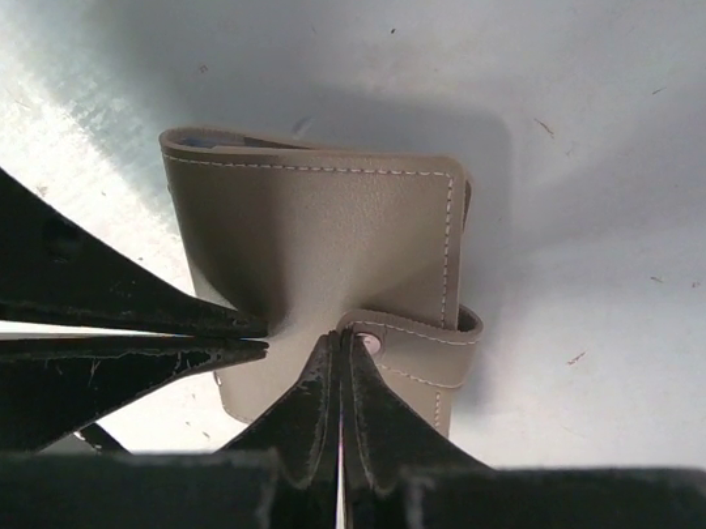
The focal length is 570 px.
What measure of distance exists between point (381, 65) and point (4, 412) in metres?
0.097

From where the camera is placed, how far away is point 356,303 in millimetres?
150

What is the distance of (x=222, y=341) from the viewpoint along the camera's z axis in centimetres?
14.0

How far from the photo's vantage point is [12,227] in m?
0.079

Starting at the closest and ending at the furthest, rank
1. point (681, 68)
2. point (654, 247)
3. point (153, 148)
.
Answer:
point (681, 68)
point (654, 247)
point (153, 148)

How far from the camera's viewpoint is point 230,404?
0.194m

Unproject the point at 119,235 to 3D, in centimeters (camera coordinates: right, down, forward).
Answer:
(-7.4, -0.9, 17.9)

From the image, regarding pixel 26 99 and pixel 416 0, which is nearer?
pixel 416 0

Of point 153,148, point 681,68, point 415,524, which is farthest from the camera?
point 153,148

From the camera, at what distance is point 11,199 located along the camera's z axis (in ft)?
0.259

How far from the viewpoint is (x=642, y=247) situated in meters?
0.135

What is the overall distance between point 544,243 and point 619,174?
2.4cm

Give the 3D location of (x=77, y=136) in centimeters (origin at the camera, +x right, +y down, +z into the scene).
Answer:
(-7.8, -3.6, 15.9)

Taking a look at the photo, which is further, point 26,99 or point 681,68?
point 26,99

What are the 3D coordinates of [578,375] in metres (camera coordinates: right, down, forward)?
(0.066, 0.033, 0.164)

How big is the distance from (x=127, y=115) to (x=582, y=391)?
15.1 cm

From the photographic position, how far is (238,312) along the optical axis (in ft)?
0.482

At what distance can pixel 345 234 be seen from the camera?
13.8cm

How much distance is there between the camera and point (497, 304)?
15.6 centimetres

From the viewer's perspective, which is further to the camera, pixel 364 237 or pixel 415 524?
pixel 364 237

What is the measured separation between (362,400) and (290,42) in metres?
0.081

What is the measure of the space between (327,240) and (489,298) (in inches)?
1.92

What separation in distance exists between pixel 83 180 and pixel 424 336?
0.111m
